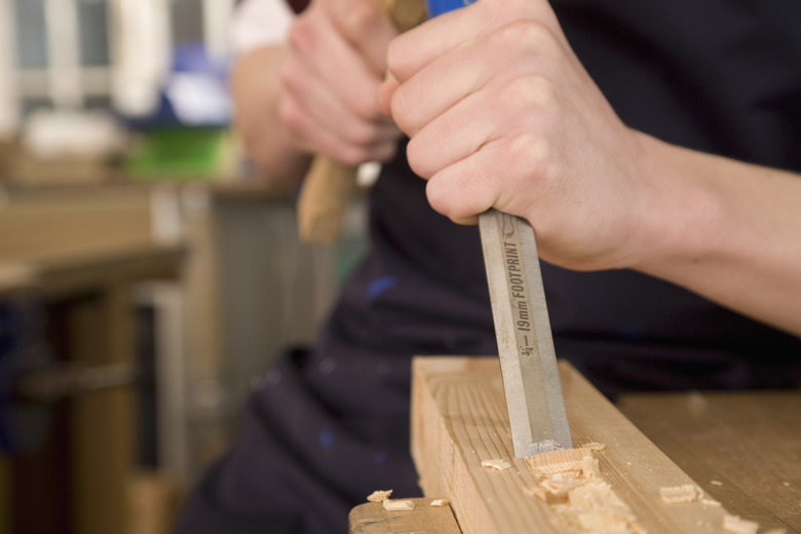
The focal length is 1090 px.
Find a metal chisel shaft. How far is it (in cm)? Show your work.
Location: (524, 335)
Edges: (499, 212), (542, 452)
Size in pixels = sqrt((542 - 499)**2 + (452 - 212)**2) = 244 px
True size ~ 8.6 cm
Depth = focal length * true size / size in pixels = 1090 * 8.6 / 244 = 38.4 cm
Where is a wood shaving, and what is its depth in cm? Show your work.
Location: (558, 461)
Edges: (529, 465), (592, 453)
Size in pixels = sqrt((592 - 529)**2 + (465 - 453)**2) = 64 px
True size ~ 2.2 cm
Depth = focal length * true size / size in pixels = 1090 * 2.2 / 64 = 37.5 cm
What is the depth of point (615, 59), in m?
0.563
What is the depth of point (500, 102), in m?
0.405
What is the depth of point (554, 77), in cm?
41.0
